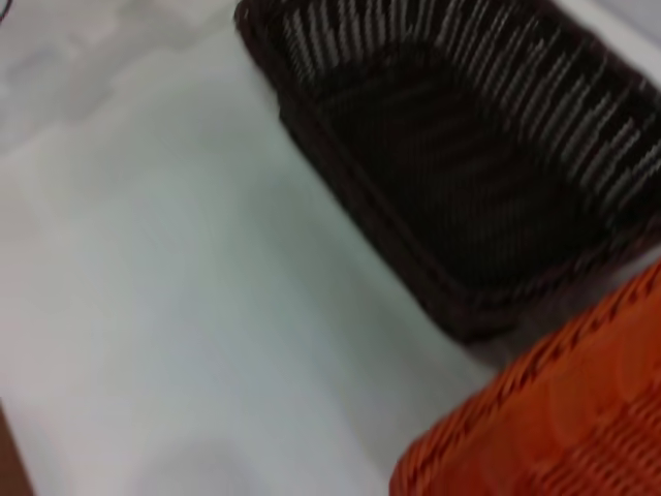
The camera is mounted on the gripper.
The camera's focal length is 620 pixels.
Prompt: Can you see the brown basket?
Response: yep

